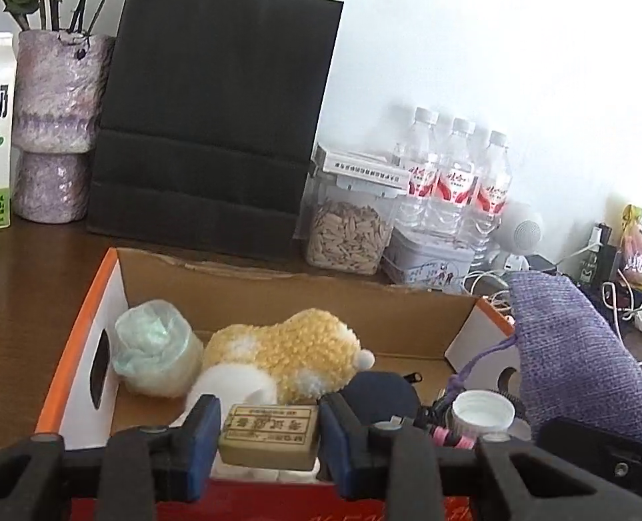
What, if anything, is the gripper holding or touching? The gripper is holding a small tan rectangular box with dark printed text on it.
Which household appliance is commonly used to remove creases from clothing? An iron
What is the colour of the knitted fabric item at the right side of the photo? Greyish purple
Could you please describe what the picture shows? A robotic gripper holds a small item above an open cardboard box containing a plush toy and other objects, with water bottles, a clear container and a large black panel on the dark table behind it.
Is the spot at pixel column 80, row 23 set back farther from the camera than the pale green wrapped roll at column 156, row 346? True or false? true
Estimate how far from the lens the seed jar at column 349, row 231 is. The camera is 61.3 cm from the seed jar at column 349, row 231.
